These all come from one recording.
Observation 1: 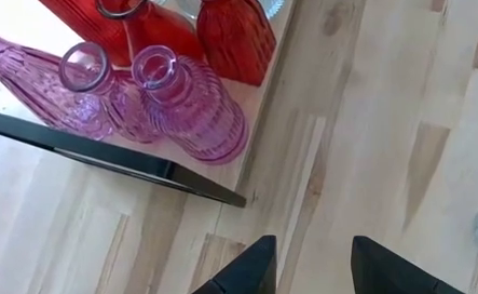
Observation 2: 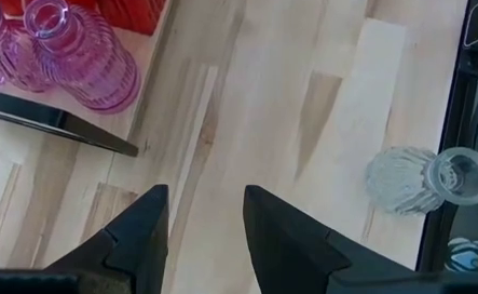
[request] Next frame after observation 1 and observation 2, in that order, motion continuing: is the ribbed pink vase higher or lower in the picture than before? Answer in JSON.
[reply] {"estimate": "higher"}
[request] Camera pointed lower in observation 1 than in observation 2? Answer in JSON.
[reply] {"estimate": "no"}
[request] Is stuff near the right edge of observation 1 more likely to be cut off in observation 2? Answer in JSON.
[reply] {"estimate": "no"}
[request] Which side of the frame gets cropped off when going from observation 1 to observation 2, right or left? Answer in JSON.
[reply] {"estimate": "left"}
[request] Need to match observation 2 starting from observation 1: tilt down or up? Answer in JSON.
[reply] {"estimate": "down"}
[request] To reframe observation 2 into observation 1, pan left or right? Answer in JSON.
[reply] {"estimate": "left"}
